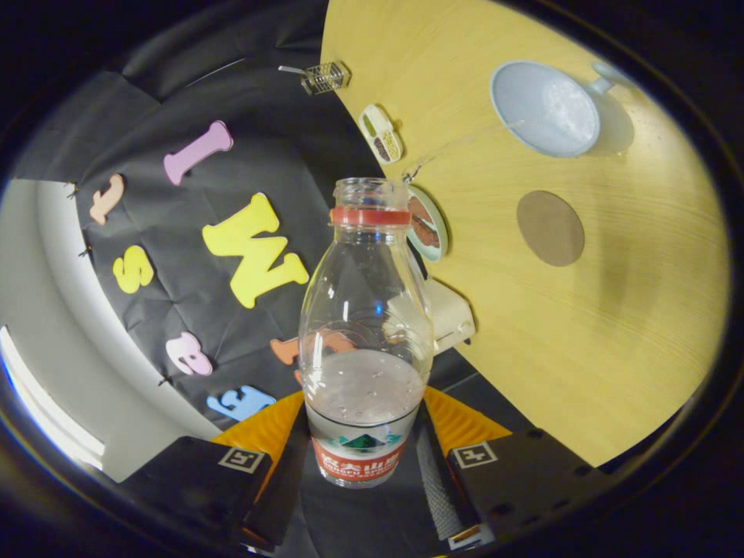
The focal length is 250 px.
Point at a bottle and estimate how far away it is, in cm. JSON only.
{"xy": [366, 326], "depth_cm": 8.7}
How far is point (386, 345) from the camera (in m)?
0.09
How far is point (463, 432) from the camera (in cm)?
8.4
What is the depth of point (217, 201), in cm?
68.6
